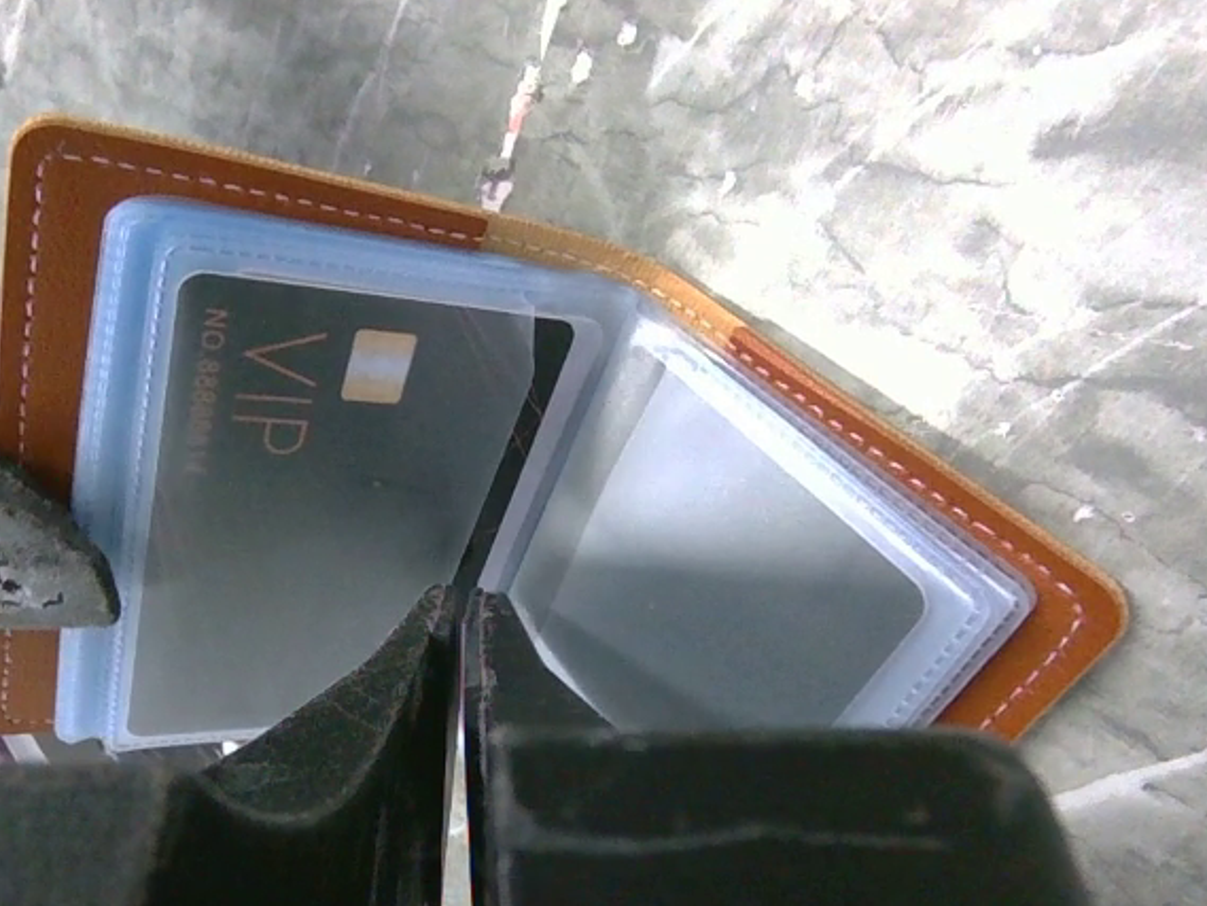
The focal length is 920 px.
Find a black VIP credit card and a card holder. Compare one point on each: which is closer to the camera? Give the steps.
Black VIP credit card: at (348, 397), depth ≈ 12.7 cm
Card holder: at (1017, 616), depth ≈ 10.5 cm
Comparison: 10.5 < 12.7
Answer: card holder
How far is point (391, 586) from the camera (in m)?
0.154
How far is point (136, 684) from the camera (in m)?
0.146
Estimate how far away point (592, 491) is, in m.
0.145
